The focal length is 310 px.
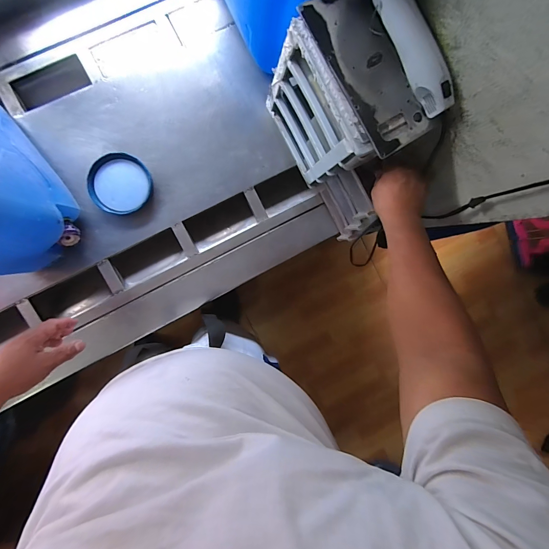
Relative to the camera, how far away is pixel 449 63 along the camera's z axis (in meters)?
0.413

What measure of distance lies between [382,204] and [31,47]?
2.618ft

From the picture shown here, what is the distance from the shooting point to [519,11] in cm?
31.5

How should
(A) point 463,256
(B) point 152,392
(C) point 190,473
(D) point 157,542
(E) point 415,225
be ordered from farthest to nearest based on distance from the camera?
(A) point 463,256 → (E) point 415,225 → (B) point 152,392 → (C) point 190,473 → (D) point 157,542

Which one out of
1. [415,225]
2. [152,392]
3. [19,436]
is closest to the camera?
[152,392]

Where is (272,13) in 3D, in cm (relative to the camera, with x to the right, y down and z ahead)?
(-0.4, -43.7, 48.7)

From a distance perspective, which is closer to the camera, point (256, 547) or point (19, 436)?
point (256, 547)

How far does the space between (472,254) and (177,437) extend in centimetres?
174.5

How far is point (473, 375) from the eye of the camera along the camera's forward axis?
0.317 metres

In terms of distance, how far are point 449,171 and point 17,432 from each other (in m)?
1.383

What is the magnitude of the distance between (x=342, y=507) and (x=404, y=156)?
0.460 m

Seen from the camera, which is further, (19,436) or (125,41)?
(19,436)

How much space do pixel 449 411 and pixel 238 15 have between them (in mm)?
736

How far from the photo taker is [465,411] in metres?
0.264

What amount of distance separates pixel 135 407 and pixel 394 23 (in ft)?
1.907

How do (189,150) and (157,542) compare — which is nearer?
(157,542)

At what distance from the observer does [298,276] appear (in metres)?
1.358

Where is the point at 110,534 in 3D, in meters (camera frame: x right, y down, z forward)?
(-0.109, 0.171, 0.212)

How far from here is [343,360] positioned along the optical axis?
1400 mm

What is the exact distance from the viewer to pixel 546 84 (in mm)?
331

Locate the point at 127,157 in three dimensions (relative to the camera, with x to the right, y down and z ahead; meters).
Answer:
(-0.310, -0.248, 0.625)

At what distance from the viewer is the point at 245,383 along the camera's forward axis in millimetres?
357

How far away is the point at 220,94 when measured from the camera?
656 millimetres
